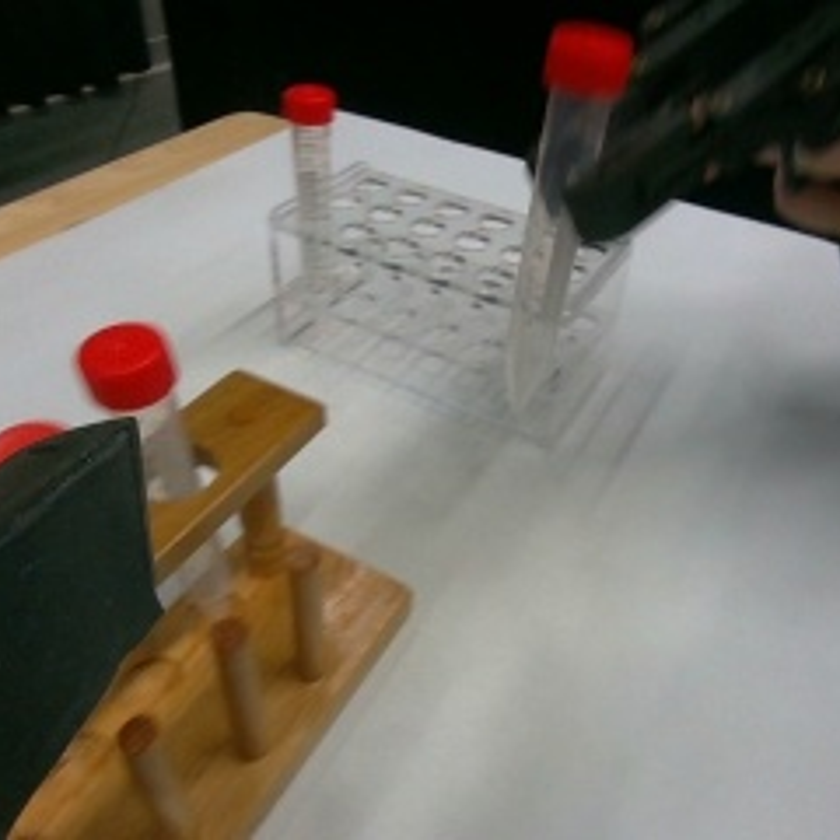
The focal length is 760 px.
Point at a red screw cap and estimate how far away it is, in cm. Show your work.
Location: (124, 362)
Edge pixels: (110, 325), (145, 409)
Span in pixels = √((145 − 110)² + (409 − 325)²) = 91 px
True span ≈ 2.2 cm
Distance = focal length × true span / span in pixels = 760 × 2.2 / 91 = 18.4 cm
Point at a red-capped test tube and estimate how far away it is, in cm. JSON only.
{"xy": [589, 50], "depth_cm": 18.6}
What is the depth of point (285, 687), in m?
0.237
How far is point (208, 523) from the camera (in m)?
0.199
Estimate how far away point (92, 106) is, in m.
2.266
